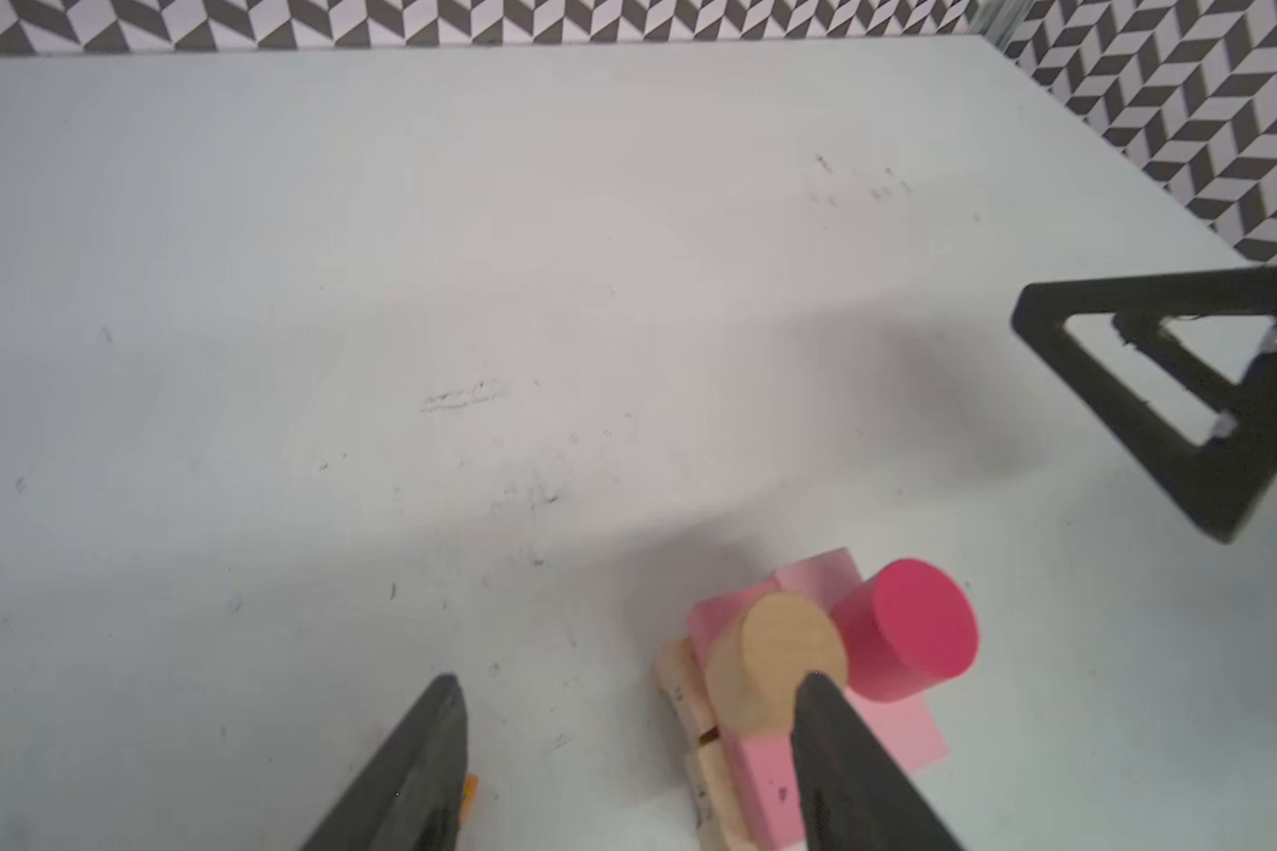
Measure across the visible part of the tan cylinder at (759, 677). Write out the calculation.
True size ≈ 4.0 cm
Edges: (715, 715), (829, 618)
Size in pixels = √((829 - 715)² + (715 - 618)²) = 150 px
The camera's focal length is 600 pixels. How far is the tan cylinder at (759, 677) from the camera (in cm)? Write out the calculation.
Distance from the camera = focal length × true size / size in pixels = 600 × 4.0 / 150 = 16.0 cm
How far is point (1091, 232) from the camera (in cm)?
46.5
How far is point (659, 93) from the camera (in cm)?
47.4
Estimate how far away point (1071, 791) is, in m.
0.231
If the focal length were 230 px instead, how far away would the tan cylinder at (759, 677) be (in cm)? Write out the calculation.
Distance from the camera = focal length × true size / size in pixels = 230 × 4.0 / 150 = 6.1 cm
